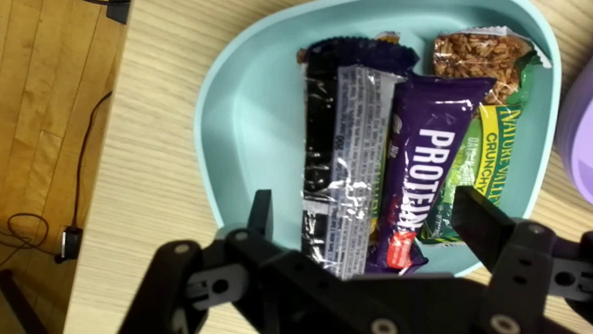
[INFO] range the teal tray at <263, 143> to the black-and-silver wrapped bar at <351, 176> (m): 0.068
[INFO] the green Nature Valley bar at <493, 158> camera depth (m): 0.184
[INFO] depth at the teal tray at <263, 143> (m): 0.202
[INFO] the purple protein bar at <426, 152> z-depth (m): 0.169
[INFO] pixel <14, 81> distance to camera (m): 0.865
